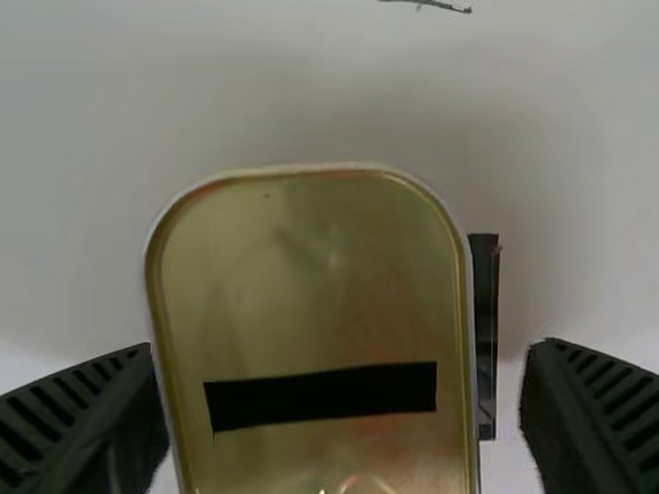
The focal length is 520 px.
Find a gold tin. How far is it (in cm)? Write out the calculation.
Location: (318, 297)
Endpoints: (166, 409), (477, 398)
Span in the image = sqrt((477 - 166)^2 + (409 - 398)^2) = 311 px
True span: about 5.8 cm
Distance = focal length * true span / span in the image = 520 * 5.8 / 311 = 9.7 cm
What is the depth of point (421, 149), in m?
0.130
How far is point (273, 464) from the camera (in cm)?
9.8
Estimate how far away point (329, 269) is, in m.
0.092
